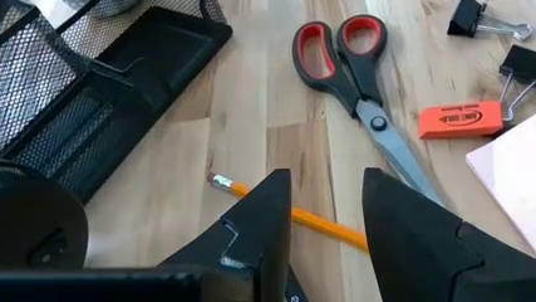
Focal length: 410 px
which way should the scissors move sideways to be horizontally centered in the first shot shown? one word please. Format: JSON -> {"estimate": "left"}
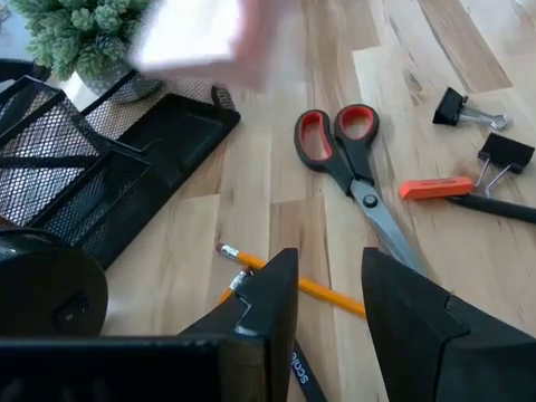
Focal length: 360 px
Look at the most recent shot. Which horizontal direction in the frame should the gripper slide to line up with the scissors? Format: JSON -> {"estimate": "right"}
